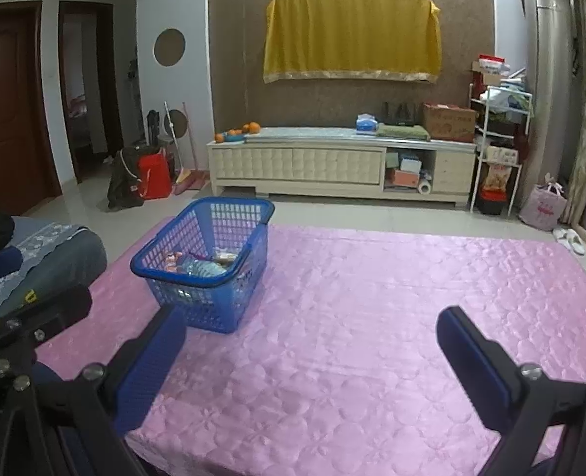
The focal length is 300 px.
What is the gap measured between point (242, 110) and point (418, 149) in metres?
1.270

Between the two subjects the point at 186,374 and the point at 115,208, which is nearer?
the point at 186,374

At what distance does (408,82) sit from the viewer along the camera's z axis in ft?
5.582

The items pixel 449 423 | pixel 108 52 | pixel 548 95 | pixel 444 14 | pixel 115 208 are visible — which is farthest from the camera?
pixel 108 52

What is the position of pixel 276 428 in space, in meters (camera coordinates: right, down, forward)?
(-0.023, 0.231, 0.311)

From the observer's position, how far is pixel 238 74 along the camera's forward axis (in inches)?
75.31

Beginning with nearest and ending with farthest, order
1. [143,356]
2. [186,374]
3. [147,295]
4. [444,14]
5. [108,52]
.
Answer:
[143,356], [186,374], [147,295], [444,14], [108,52]

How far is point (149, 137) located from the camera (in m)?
2.113

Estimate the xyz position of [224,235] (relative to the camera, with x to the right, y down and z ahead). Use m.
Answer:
(-0.144, -0.004, 0.624)

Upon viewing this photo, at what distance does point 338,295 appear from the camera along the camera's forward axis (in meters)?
0.520

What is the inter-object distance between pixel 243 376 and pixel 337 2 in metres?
2.029

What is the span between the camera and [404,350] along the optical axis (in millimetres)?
401

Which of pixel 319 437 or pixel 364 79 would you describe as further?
pixel 364 79

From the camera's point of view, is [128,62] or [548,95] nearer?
[548,95]

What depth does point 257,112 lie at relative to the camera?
6.682 feet

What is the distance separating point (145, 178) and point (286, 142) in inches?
41.25

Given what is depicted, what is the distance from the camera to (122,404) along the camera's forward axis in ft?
0.219

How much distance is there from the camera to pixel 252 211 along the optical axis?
587mm

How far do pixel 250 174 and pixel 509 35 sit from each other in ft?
6.862

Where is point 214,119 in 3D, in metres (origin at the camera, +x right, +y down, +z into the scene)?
(-0.607, -0.895, 2.115)

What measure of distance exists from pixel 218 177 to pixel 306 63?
960 millimetres

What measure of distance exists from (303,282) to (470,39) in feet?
6.613

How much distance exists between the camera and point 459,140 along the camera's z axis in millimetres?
1571
